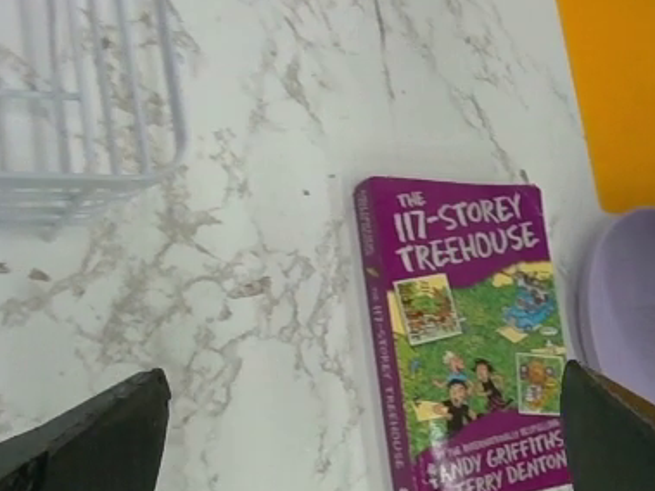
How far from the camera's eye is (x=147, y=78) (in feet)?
1.265

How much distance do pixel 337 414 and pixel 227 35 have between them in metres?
0.232

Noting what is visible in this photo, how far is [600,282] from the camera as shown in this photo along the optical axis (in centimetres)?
49.8

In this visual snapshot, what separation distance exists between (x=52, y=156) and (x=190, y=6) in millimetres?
129

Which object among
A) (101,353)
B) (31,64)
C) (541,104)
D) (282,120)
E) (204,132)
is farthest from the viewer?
(541,104)

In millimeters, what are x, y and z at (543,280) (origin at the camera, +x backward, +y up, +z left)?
(-438, -23, -142)

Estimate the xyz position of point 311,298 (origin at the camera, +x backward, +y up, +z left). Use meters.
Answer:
(-0.389, -0.031, 0.009)

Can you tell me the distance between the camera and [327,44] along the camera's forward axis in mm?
452

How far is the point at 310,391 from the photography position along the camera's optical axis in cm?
37.0

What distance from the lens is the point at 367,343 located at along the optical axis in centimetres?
39.6

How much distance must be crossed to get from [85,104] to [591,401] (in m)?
0.315

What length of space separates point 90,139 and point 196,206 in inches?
2.44

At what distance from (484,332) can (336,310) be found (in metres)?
0.093

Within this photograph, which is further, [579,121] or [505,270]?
[579,121]

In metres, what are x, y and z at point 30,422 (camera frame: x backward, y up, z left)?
(-0.305, -0.080, 0.133)

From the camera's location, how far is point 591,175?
21.21 inches

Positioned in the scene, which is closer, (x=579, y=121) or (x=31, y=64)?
(x=31, y=64)

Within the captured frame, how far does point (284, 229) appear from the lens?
1.296ft

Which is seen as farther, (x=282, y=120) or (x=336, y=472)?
(x=282, y=120)

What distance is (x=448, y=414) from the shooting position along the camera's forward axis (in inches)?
14.89

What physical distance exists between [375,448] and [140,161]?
203mm

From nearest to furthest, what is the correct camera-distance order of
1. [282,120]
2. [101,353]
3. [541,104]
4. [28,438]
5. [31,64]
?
[28,438], [101,353], [31,64], [282,120], [541,104]

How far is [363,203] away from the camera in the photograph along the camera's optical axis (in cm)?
40.9
